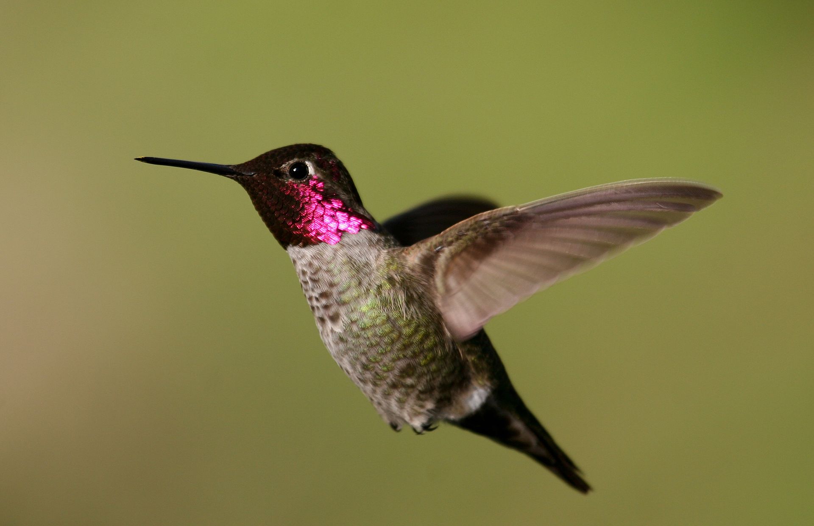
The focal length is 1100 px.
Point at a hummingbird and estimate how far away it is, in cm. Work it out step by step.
Pixel: (441, 283)
Endpoints: (140, 160), (718, 197)
Size in the image = √((718 − 140)² + (197 − 160)²) = 579 px
Actual size ≈ 9.1 cm
Distance from the camera = focal length × actual size / size in the image = 1100 × 9.1 / 579 = 17.3 cm
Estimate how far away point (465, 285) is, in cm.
17.3
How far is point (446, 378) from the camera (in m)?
0.185
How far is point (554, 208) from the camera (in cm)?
16.1
